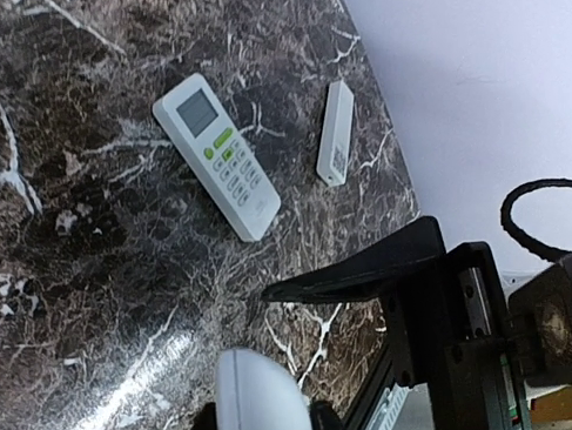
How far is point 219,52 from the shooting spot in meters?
0.348

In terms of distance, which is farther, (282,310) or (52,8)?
(282,310)

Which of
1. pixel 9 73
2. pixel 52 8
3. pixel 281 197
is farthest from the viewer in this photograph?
pixel 281 197

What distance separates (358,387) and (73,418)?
35.3 cm

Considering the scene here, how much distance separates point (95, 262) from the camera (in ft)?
0.737

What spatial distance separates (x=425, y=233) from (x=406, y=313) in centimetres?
4.9

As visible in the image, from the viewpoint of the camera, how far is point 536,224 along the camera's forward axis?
2.359 ft

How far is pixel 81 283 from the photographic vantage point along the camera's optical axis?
21.5 centimetres

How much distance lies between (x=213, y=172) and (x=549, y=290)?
0.242 metres

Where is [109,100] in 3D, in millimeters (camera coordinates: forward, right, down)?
(248, -119, -78)

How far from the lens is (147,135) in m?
0.271

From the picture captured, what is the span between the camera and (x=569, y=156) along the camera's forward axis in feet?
2.045

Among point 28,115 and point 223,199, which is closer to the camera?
point 28,115

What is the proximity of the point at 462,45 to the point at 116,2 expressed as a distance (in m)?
0.614

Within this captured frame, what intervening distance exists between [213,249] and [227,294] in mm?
37

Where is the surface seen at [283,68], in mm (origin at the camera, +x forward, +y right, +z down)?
(433, -1, -164)

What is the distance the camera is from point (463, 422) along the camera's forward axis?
147 mm

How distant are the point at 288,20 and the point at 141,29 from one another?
0.242 metres

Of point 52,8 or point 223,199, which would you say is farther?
point 223,199

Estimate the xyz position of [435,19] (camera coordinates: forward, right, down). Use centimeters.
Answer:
(65.1, 28.0, -35.6)

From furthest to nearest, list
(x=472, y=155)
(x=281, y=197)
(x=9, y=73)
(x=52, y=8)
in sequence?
(x=472, y=155), (x=281, y=197), (x=52, y=8), (x=9, y=73)

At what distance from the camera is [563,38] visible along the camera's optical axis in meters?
0.547

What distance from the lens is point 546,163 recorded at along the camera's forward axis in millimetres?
651
